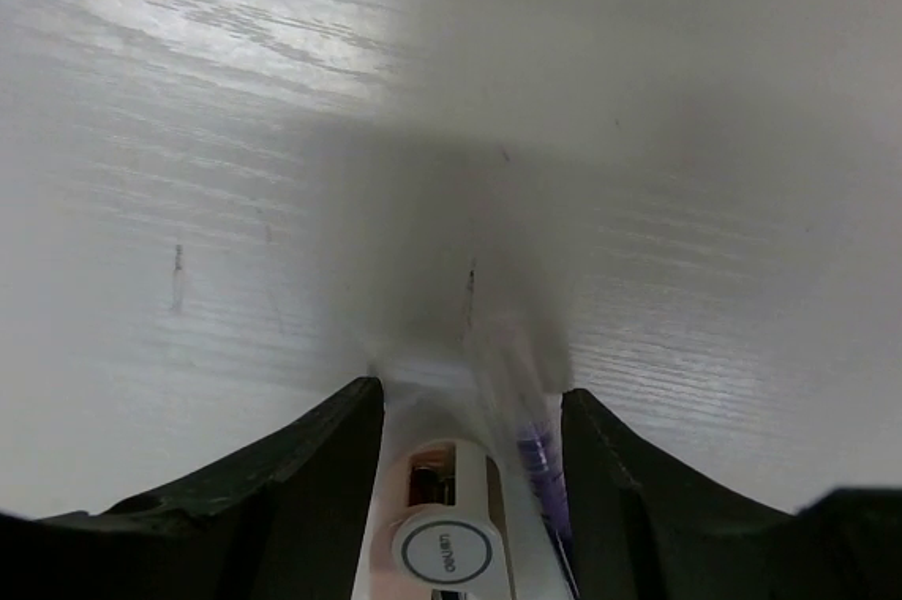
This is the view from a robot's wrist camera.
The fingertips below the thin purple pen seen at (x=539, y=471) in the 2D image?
no
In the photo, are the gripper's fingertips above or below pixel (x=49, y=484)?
above
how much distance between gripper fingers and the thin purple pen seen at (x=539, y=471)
0.031 m
